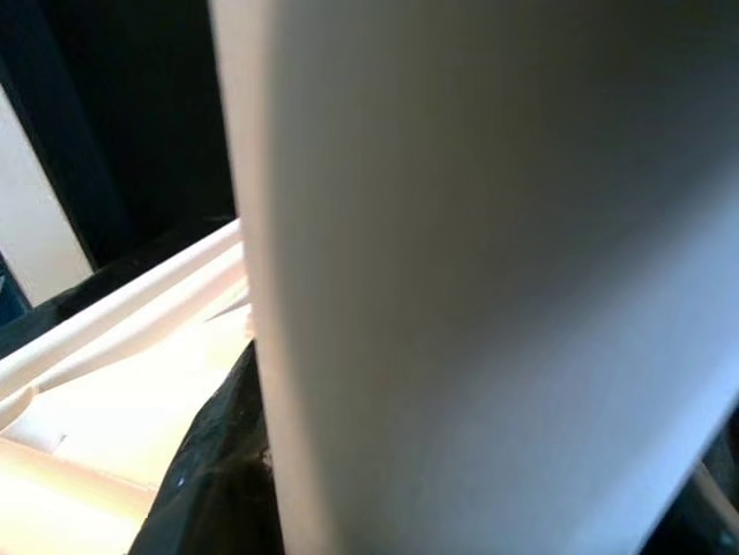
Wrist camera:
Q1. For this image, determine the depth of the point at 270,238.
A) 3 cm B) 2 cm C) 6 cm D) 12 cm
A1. C

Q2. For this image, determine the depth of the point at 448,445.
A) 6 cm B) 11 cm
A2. A

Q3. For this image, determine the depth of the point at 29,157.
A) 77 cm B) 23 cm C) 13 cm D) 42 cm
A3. A

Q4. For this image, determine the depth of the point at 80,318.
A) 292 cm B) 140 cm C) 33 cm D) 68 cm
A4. C

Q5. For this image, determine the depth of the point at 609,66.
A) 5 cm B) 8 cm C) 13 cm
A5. A

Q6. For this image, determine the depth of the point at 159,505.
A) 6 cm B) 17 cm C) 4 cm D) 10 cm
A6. A

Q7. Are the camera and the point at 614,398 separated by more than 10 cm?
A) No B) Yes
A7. A

